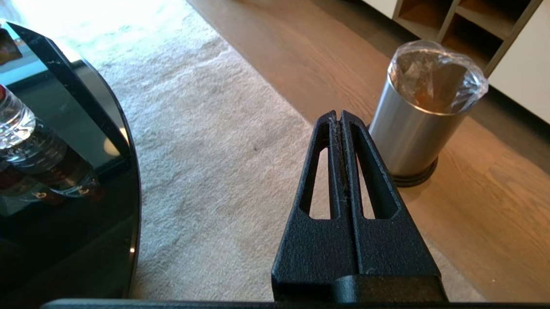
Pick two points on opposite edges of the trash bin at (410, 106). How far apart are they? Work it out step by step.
Real span ≈ 17.8 cm
Endpoints: (384, 88), (452, 134)
Apparent span = √((452 − 384)² + (134 − 88)²) = 82 px
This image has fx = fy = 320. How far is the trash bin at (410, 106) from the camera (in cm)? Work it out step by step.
Distance = focal length × real span / apparent span = 320 × 17.8 / 82 = 69.5 cm
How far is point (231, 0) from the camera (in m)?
1.305
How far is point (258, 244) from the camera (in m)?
0.767
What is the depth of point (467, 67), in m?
0.686
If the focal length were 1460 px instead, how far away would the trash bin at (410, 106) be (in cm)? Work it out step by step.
Distance = focal length × real span / apparent span = 1460 × 17.8 / 82 = 316.9 cm
